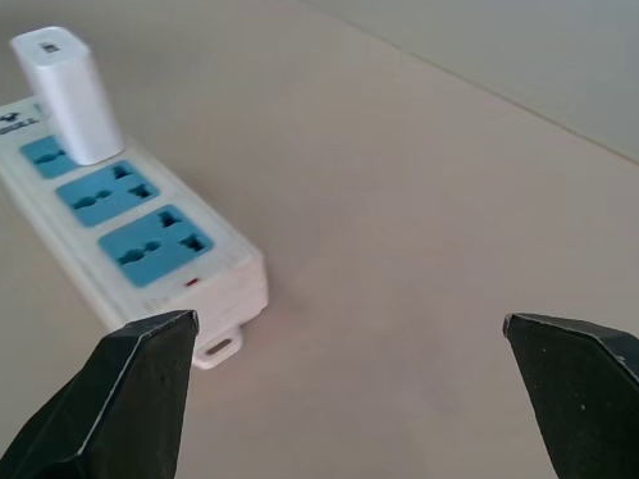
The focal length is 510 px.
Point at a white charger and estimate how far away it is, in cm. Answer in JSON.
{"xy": [56, 60], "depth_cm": 19.8}
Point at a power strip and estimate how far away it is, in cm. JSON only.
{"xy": [138, 242], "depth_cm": 19.7}
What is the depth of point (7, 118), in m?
0.252
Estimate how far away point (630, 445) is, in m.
0.068
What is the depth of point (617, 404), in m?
0.070
